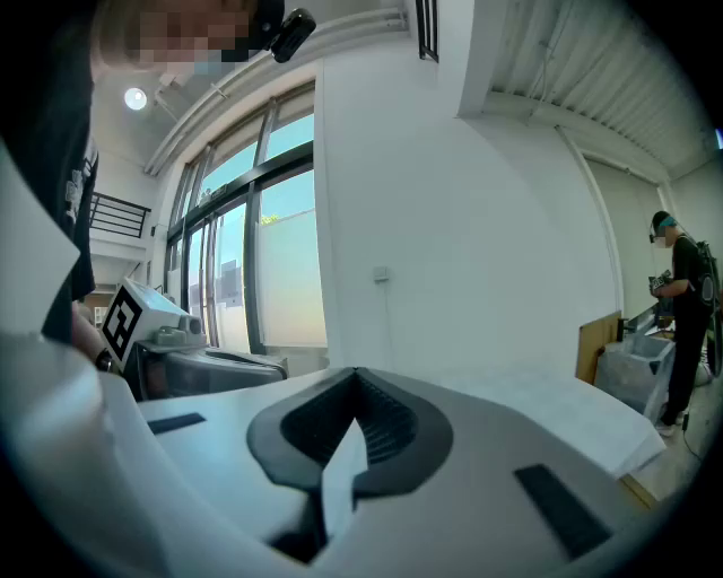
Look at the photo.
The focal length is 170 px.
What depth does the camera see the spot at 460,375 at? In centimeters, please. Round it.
58

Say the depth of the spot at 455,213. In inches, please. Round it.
34

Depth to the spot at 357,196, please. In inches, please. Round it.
40

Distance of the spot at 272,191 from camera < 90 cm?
No

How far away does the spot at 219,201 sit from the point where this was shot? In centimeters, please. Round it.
180

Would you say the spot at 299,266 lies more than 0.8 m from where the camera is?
Yes

